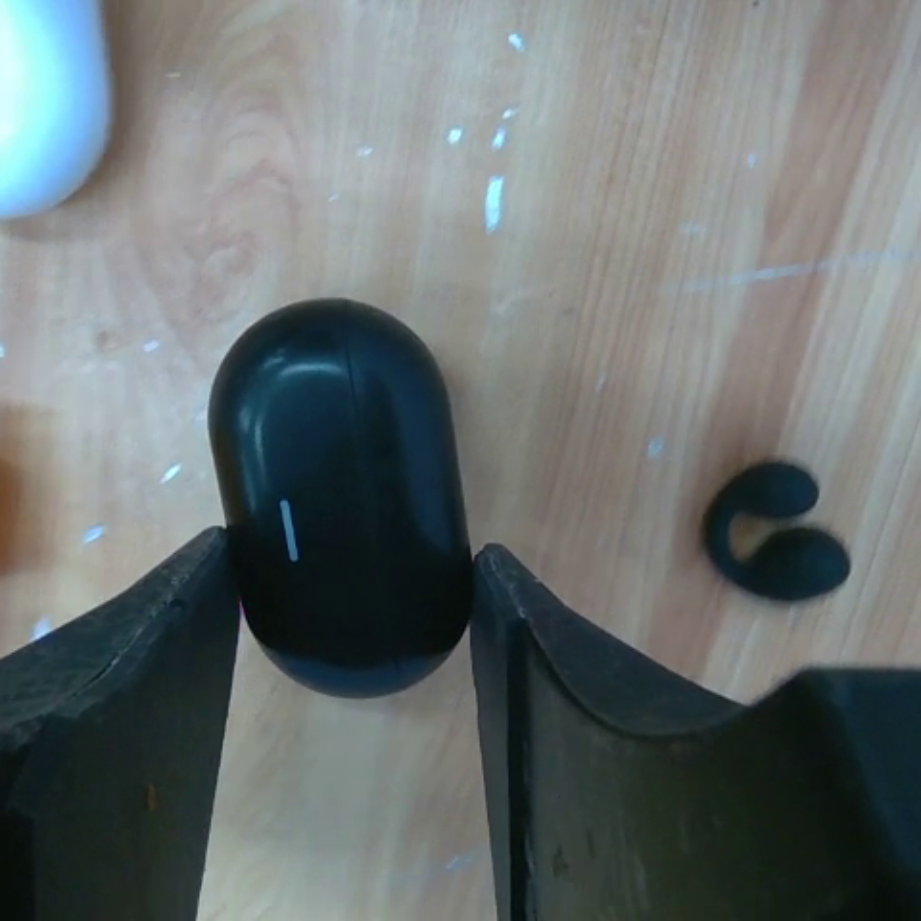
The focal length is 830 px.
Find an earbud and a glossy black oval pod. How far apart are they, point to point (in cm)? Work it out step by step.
Earbud: at (799, 566), depth ≈ 14.8 cm
Glossy black oval pod: at (330, 407), depth ≈ 12.4 cm
Offset across the image ≈ 8.7 cm
Depth offset = 14.8 - 12.4 = 2.4 cm
Total distance = √(offset across the image² + depth offset²) = √(8.7² + 2.4²) = 9.0 cm
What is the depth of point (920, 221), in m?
0.14
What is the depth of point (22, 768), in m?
0.06
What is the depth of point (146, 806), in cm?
9.1
